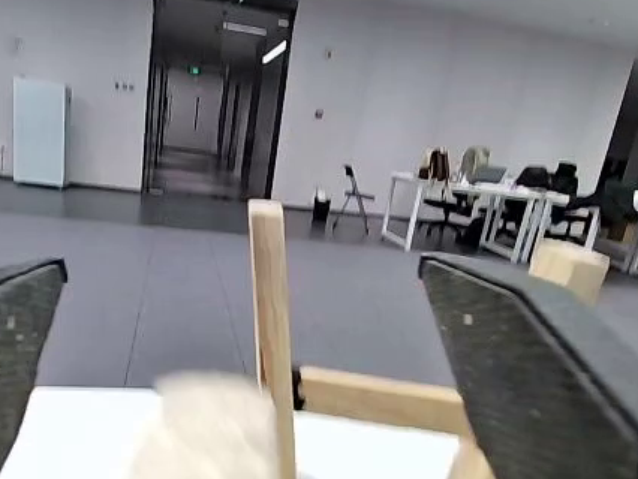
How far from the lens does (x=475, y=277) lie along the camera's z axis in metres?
0.082

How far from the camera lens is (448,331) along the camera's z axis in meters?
0.090

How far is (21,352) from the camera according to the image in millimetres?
76

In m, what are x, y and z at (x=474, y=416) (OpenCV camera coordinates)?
(0.027, 0.032, 0.083)

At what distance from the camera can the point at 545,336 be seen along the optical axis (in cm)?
6.6

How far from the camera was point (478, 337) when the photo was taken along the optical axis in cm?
8.1

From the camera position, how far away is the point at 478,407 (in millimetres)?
81

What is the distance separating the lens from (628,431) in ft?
0.178

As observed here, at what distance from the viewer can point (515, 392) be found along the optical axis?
7.1 cm

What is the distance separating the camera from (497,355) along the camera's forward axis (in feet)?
0.248

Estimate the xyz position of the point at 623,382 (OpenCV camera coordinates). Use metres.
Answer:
(0.037, 0.018, 0.059)

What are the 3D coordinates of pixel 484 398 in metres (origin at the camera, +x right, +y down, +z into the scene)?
(0.028, 0.027, 0.079)
